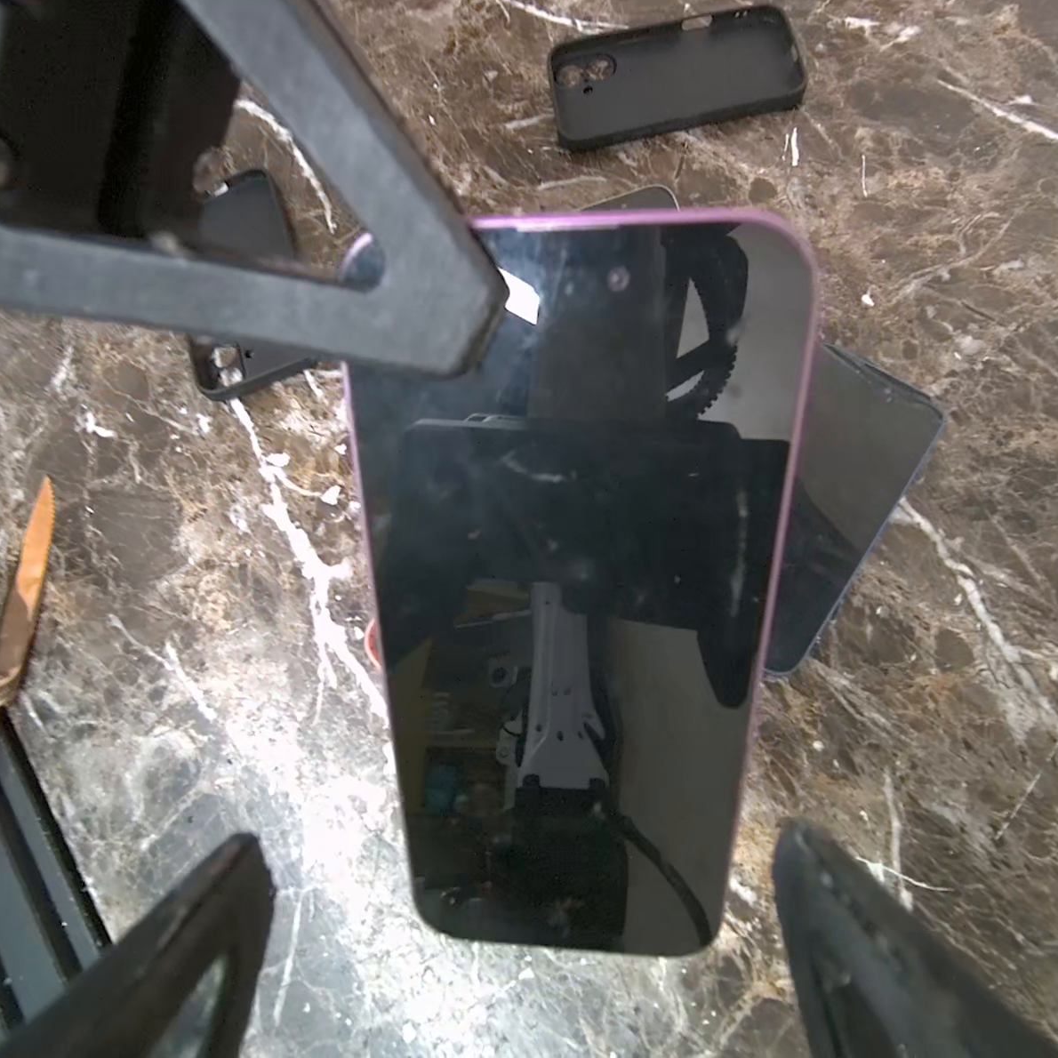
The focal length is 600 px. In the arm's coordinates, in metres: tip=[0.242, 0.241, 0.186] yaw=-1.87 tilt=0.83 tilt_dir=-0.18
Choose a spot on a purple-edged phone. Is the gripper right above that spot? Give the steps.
Purple-edged phone: pixel (578, 581)
Spot straight below the gripper: (538, 835)
Gap right in the picture ~ 0.011 m
Gap up in the picture ~ 0.041 m
Picture right, in the arm's axes = (cos(yaw), sin(yaw)) = (cos(-1.87), sin(-1.87)) = (-0.295, -0.956)
Picture up, in the arm's axes = (-sin(yaw), cos(yaw)) = (0.956, -0.295)
Move = gap right * picture right + gap up * picture up = 0.011 * (-0.295, -0.956) + 0.041 * (0.956, -0.295) = (0.036, -0.023) m
New position = tip + move = (0.242, 0.241) + (0.036, -0.023) = (0.278, 0.218) m
Distance to move = sqrt(0.036**2 + (-0.023)**2) = 0.043 m
Lined up (within 0.02 m)? 0.043 >= 0.02, so no
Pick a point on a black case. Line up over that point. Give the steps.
Black case: pixel (679, 73)
Spot straight below the gripper: (538, 835)
Gap right in the picture ~ 0.082 m
Gap up in the picture ~ 0.383 m
Picture right, in the arm's axes = (cos(yaw), sin(yaw)) = (cos(-1.87), sin(-1.87)) = (-0.295, -0.956)
Picture up, in the arm's axes = (-sin(yaw), cos(yaw)) = (0.956, -0.295)
Move = gap right * picture right + gap up * picture up = 0.082 * (-0.295, -0.956) + 0.383 * (0.956, -0.295) = (0.342, -0.191) m
New position = tip + move = (0.242, 0.241) + (0.342, -0.191) = (0.584, 0.050) m
Distance to move = sqrt(0.342**2 + (-0.191)**2) = 0.392 m
Lined up before the move (within 0.02 m)? 0.392 >= 0.02, so no
